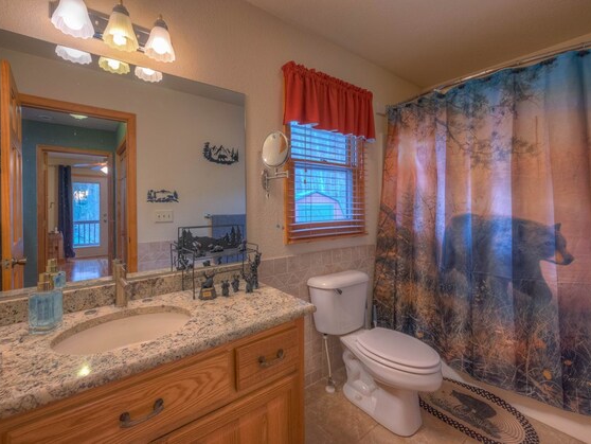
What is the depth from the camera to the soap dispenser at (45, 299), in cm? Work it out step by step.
Edges: (45, 272), (44, 332)
Real size parallel to the image plane ≈ 19.4 cm
Size in the image = √((45 − 44)² + (332 − 272)²) = 60 px
Focal length ≈ 270 px
Depth = focal length × real size ÷ size in the image = 270 × 19.4 ÷ 60 = 87.3 cm
